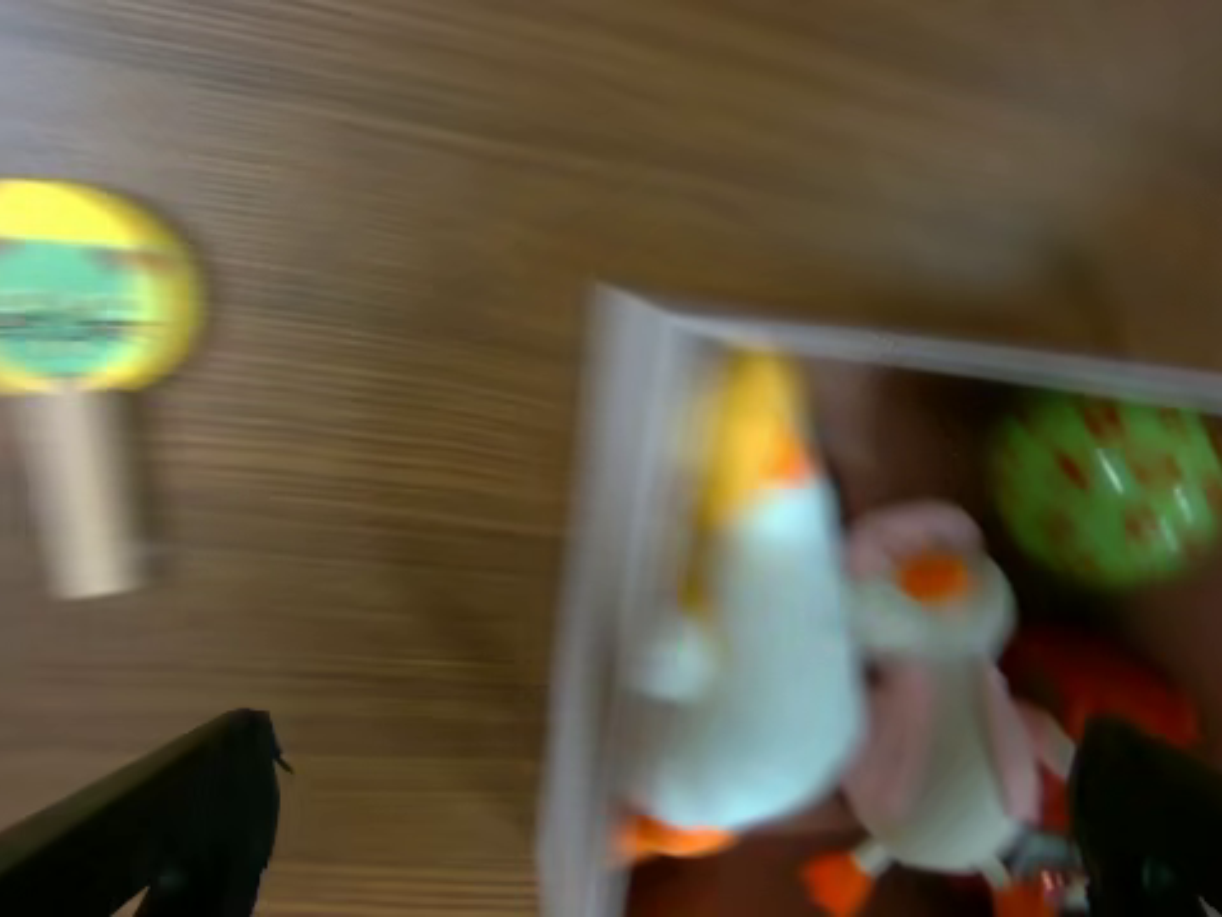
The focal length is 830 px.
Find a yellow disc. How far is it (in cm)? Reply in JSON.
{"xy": [42, 291], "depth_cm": 18.6}
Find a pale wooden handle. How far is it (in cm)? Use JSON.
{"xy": [70, 424], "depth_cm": 19.5}
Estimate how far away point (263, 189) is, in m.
0.207
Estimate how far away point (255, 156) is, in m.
0.205
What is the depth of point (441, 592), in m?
0.247
